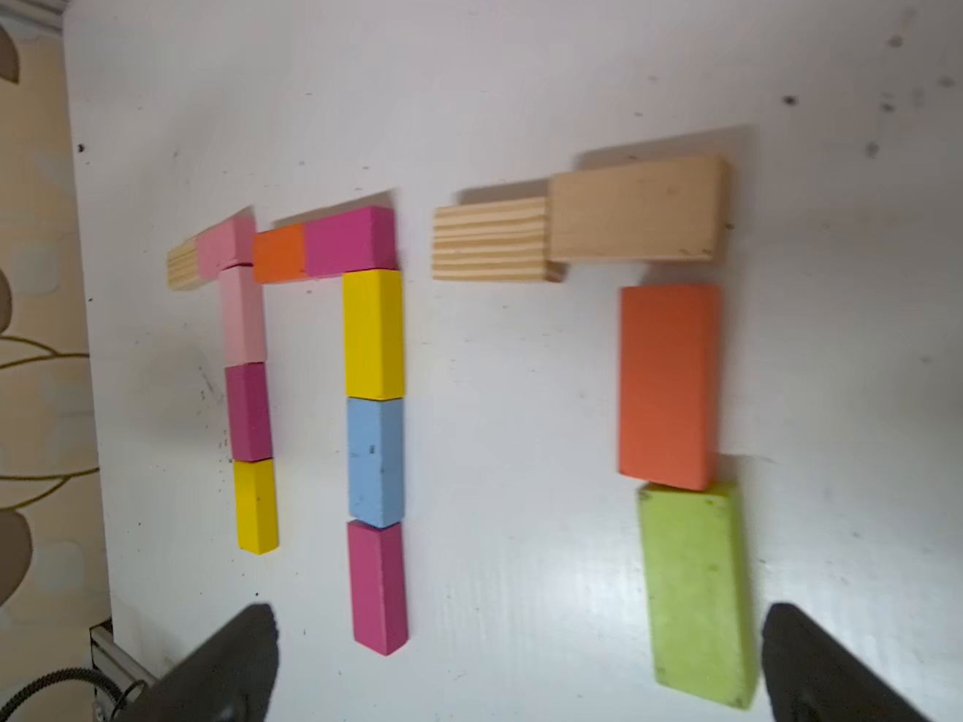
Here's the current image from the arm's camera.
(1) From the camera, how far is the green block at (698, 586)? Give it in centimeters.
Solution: 15.5 cm
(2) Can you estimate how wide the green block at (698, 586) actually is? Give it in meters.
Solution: 0.033 m
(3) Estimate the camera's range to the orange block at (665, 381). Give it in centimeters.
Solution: 15.7 cm
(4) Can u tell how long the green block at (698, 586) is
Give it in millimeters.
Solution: 63 mm
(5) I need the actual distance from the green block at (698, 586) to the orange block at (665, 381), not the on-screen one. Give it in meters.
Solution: 0.061 m
